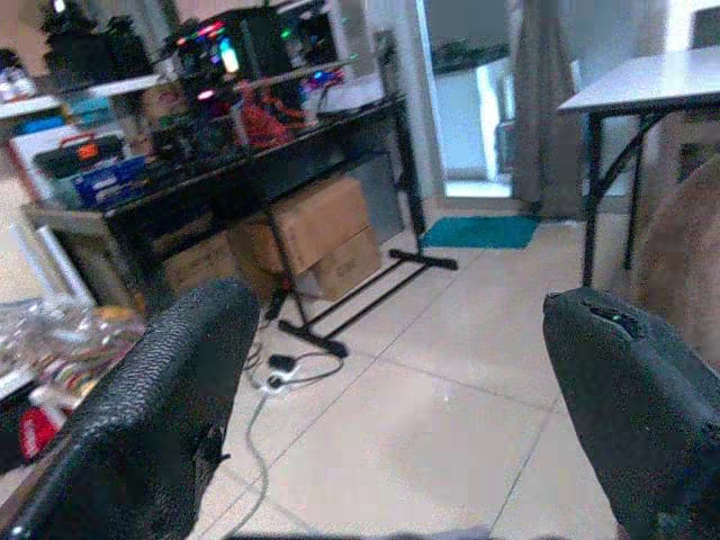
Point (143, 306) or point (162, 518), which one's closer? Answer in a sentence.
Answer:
Of point (162, 518) and point (143, 306), the shallower in depth is point (162, 518).
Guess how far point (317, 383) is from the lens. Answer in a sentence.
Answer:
The camera is separated from point (317, 383) by 135.1 cm.
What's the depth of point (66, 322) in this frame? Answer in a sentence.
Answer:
Point (66, 322) sits 112.3 cm from the camera.
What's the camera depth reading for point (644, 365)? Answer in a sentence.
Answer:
The picture puts point (644, 365) at a depth of 7.0 cm.
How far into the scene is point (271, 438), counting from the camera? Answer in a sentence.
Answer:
In camera coordinates, point (271, 438) has a depth of 120.0 cm.
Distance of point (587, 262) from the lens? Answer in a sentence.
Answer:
The scene depth at point (587, 262) is 101.7 cm.
